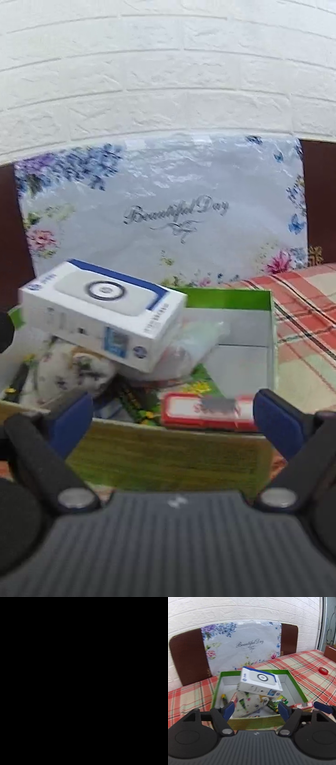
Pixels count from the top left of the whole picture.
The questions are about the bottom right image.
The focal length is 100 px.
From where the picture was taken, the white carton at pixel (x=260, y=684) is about 9.8 in away.
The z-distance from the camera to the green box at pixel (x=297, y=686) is 12.5 in.
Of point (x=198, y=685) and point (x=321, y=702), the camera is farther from point (x=198, y=685).
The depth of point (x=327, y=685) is 15.9 in.
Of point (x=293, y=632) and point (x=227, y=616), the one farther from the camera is point (x=293, y=632).
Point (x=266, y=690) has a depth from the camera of 10.0 in.
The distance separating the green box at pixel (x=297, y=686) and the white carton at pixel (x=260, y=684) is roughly 6.1 in.
